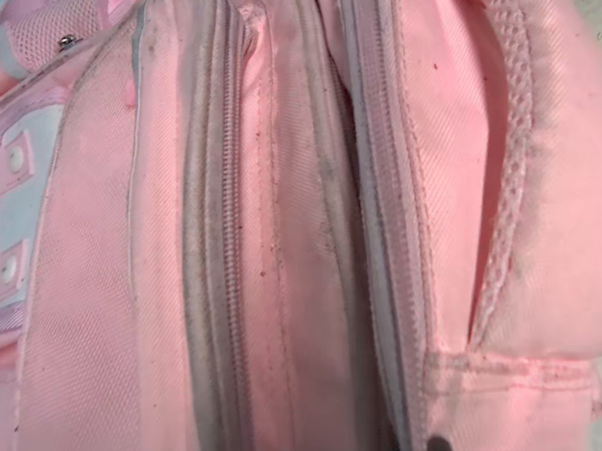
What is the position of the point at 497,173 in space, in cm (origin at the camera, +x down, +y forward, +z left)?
(-1.1, 10.1, -4.5)

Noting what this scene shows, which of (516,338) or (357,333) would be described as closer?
(516,338)

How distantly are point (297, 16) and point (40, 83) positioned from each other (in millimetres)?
185

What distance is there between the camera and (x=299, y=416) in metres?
0.131

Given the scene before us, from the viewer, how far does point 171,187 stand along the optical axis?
0.150 metres

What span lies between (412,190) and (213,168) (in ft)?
0.228

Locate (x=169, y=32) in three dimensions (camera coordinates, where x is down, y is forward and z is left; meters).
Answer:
(-0.061, 0.169, 0.042)

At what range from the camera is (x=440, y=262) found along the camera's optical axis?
92mm

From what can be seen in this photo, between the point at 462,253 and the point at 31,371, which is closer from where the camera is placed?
the point at 462,253

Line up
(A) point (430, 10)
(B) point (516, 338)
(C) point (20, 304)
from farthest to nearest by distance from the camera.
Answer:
(C) point (20, 304)
(A) point (430, 10)
(B) point (516, 338)

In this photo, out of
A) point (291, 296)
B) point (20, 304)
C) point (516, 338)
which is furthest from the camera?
point (20, 304)

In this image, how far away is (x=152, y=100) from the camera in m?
0.167

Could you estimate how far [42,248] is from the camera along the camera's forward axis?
211mm

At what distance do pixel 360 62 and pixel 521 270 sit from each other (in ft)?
0.194

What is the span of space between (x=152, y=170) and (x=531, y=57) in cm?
11.3

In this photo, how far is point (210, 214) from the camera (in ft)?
0.473

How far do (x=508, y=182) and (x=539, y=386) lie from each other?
3.9 cm

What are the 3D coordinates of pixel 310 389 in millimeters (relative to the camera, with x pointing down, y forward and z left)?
(39, 130, -4)

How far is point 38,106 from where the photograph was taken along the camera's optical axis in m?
0.276

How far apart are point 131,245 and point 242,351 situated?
45 millimetres

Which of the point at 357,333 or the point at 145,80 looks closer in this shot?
the point at 357,333

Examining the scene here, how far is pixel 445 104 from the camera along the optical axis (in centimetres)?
10.6

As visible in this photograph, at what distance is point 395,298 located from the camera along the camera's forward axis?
0.302 feet
